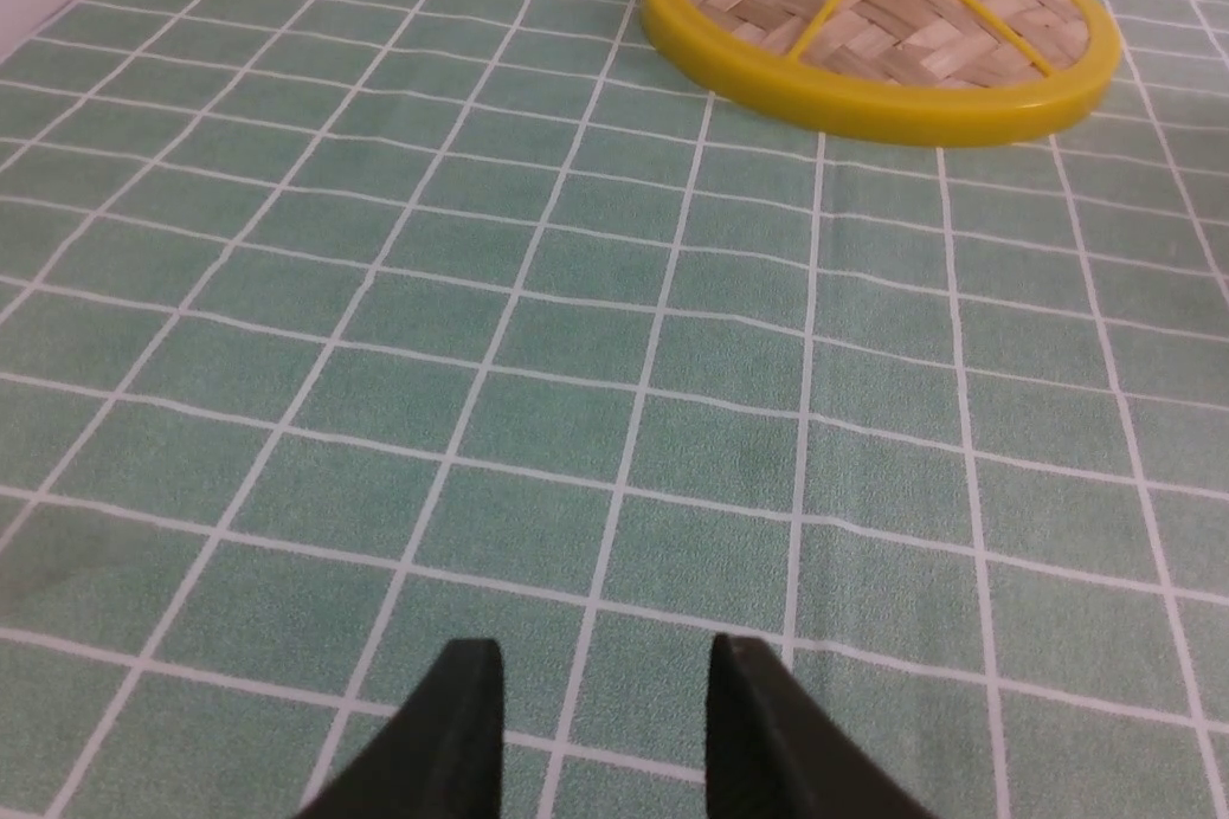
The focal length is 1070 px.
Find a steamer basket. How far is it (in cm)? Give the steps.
Position in the image: (917, 69)
Edges: (683, 69), (1113, 69)
Span in pixels = 1113 − 683 = 430 px
True span ≈ 19.4 cm
Distance = focal length × true span / span in pixels = 1070 × 19.4 / 430 = 48.3 cm
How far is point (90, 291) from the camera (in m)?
0.34
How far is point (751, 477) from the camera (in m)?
0.30
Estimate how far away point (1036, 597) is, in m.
0.28
